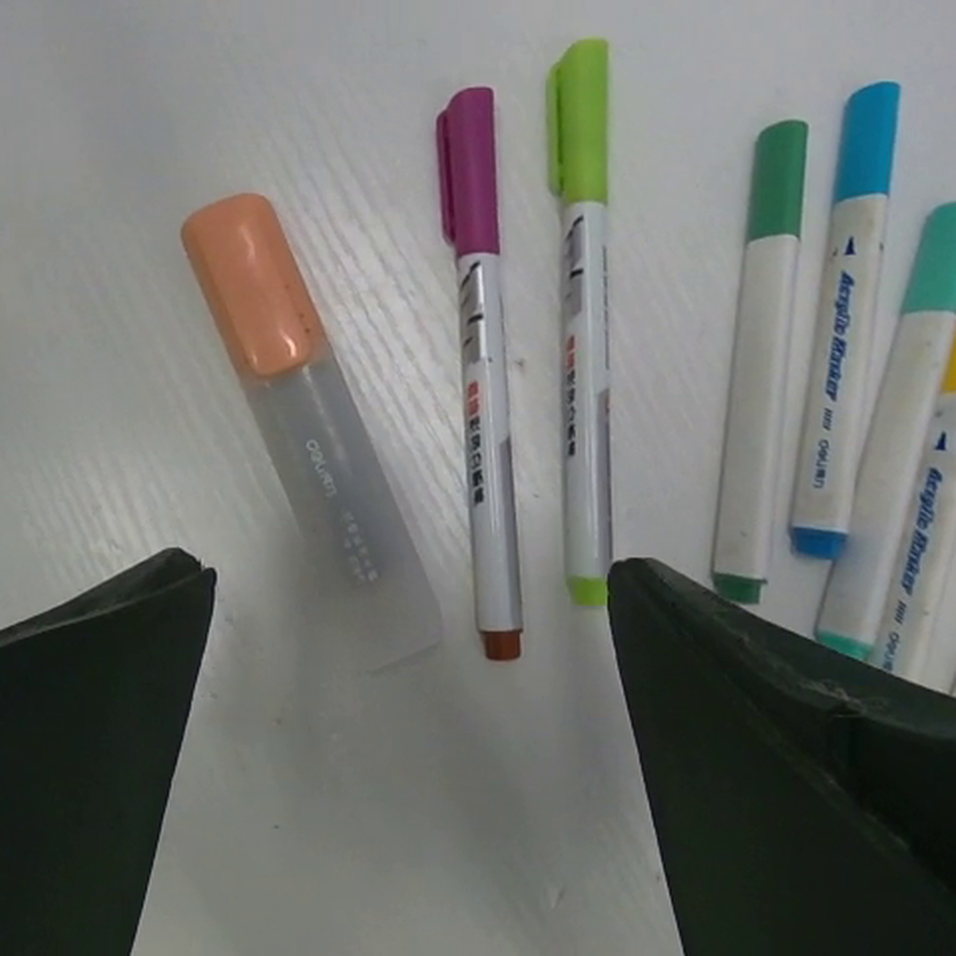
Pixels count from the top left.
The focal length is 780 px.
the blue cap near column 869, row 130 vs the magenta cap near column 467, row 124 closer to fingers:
the magenta cap
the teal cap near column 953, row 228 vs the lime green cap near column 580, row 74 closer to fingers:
the lime green cap
